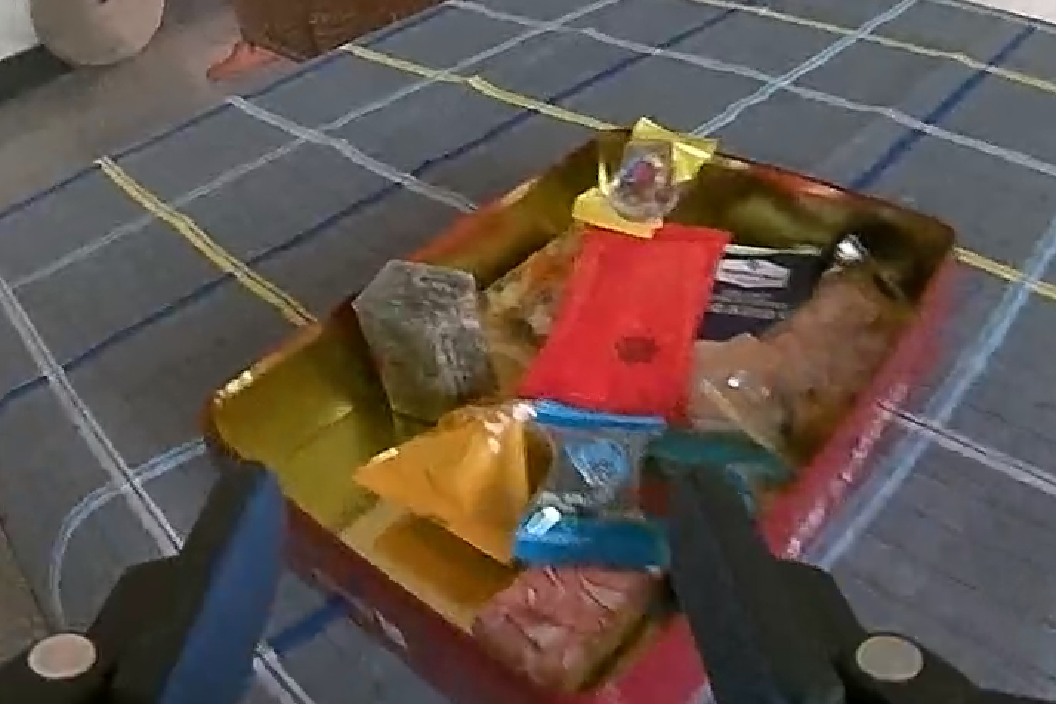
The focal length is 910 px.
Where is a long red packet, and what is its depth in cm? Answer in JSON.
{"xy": [633, 300], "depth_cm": 33.6}
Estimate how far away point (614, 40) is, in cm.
64.5
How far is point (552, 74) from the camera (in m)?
0.611
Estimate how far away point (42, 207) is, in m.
0.566
